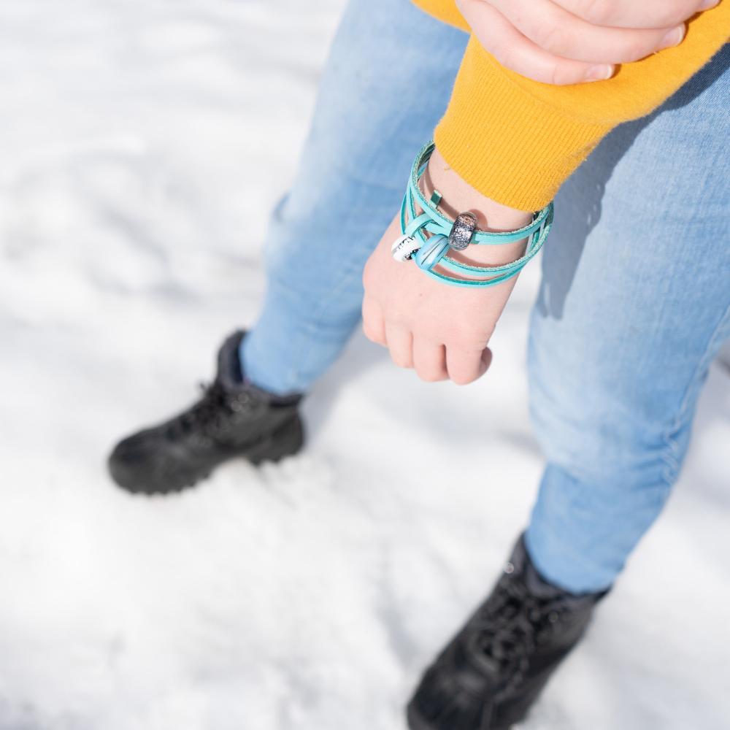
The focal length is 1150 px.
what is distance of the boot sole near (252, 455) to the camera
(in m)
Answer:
1.516 meters.
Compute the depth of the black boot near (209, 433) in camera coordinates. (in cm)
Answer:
146.2 centimeters.
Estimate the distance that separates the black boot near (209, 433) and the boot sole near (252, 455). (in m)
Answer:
0.079 meters.
